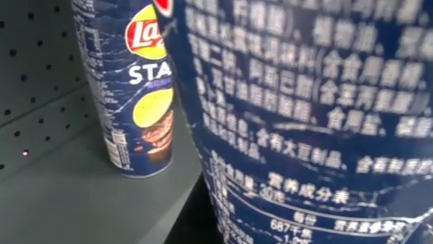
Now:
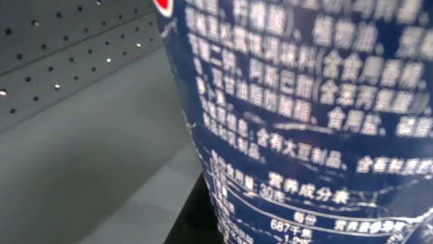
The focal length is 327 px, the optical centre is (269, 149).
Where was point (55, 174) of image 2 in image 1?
[68, 215]
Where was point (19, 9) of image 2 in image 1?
[34, 55]
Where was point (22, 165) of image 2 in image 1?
[35, 206]
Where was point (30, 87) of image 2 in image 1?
[42, 127]
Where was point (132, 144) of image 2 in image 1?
[142, 181]
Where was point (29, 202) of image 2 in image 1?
out of view
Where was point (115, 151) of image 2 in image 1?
[125, 189]
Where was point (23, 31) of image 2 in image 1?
[37, 75]
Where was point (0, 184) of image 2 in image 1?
[14, 227]
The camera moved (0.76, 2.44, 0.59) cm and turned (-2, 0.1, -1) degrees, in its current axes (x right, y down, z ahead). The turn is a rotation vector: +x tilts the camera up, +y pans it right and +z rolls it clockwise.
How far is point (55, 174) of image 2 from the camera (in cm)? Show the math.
Same point in image 1: (68, 215)
Lens distortion: small
Corrected for the turn = (68, 215) rotated by (2, -0.1, 1) degrees = (67, 200)
Disparity in y = 200 - 174 = 26 px
Pixels from centre = 200 - 149 = 51 px
Depth = (focal length * move down - pixels from centre * move ahead) / disparity = (327 * 2.44 - 51 * 0.59) / 26 = (797.88 - 30.09) / 26 = 767.79 / 26 = 29.5 cm
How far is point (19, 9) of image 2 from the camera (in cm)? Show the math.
Same point in image 1: (34, 55)
Lens distortion: too large to triangulate
Depth ≈ 28.9 cm
